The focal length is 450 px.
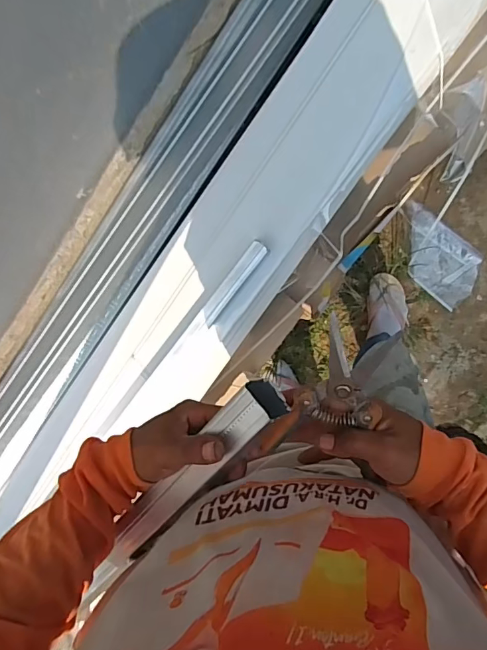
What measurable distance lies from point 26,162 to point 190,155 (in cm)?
29.9

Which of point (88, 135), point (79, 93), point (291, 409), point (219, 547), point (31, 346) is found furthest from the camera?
point (31, 346)

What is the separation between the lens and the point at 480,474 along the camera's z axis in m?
0.317

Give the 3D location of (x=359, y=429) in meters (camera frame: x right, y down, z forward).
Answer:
(0.093, 0.084, 0.341)

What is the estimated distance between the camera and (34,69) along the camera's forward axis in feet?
2.211

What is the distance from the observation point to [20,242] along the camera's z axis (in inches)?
34.68

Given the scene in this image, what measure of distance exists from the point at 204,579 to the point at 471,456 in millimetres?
217

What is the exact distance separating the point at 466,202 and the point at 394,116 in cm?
39.1

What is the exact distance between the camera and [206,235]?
92.5 centimetres

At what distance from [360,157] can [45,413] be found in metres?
0.849

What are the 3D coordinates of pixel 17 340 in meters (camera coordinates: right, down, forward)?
(-0.472, 0.045, 1.045)

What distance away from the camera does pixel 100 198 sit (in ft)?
3.267

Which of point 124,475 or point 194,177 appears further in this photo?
point 194,177

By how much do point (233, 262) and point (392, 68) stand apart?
17.72 inches

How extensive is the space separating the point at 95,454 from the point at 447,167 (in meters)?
0.944

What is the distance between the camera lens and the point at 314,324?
119.2 centimetres

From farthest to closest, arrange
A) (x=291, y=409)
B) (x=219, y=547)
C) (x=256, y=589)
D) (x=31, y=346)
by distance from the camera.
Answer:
(x=31, y=346), (x=291, y=409), (x=219, y=547), (x=256, y=589)

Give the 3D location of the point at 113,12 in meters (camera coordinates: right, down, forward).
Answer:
(-0.174, -0.434, 0.724)

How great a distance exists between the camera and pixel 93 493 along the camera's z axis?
14.53 inches

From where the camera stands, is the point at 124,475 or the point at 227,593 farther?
the point at 124,475

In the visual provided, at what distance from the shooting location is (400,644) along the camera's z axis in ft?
0.702

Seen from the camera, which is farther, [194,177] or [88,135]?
[194,177]

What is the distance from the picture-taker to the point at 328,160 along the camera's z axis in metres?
0.870
